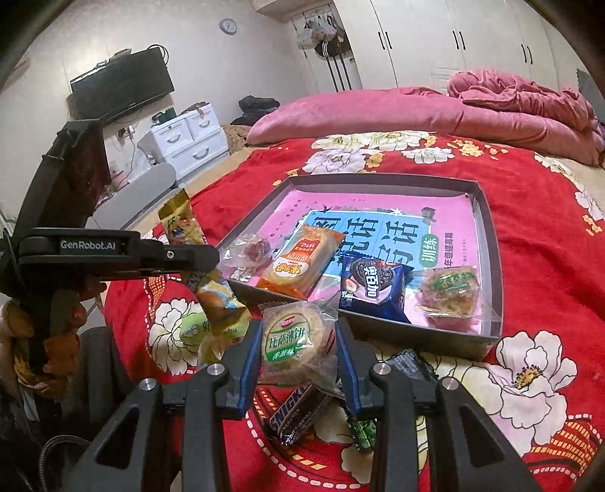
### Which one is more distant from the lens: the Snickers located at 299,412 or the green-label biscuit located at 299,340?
Snickers

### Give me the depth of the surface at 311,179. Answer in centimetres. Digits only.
36.7

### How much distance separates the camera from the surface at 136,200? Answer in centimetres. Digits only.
107.1

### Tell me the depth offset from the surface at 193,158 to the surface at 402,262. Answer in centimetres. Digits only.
-117.0

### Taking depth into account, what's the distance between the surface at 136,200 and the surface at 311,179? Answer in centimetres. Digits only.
122.0

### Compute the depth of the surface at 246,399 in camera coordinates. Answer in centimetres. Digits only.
6.6

